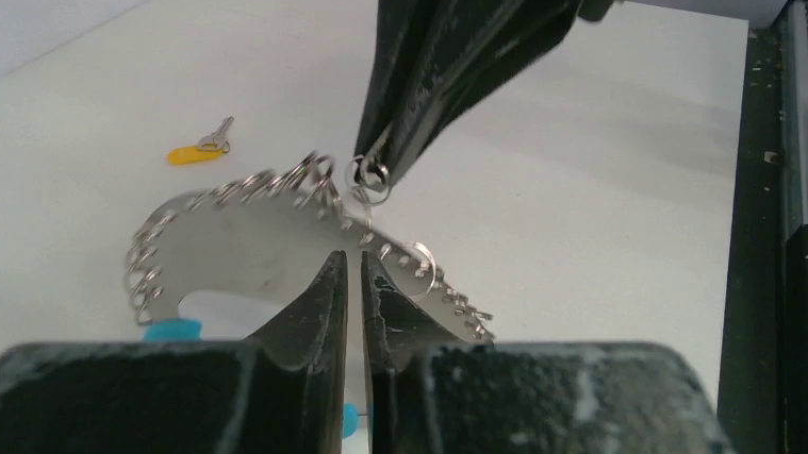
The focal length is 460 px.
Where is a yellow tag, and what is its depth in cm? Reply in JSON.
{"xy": [185, 155], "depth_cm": 39.2}
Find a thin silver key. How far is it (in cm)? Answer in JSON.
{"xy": [214, 143], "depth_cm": 40.0}
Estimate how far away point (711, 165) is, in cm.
35.5
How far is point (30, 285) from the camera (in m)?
0.311
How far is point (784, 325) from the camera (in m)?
0.273
